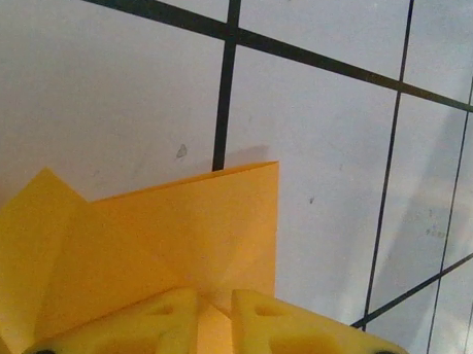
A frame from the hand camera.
Question: Can you confirm the paper near column 159, row 240 lies to the right of the end effector? Yes or no?
Answer: No

Question: To get the paper near column 159, row 240 straight ahead of the gripper, up or down in its camera view?
Answer: up

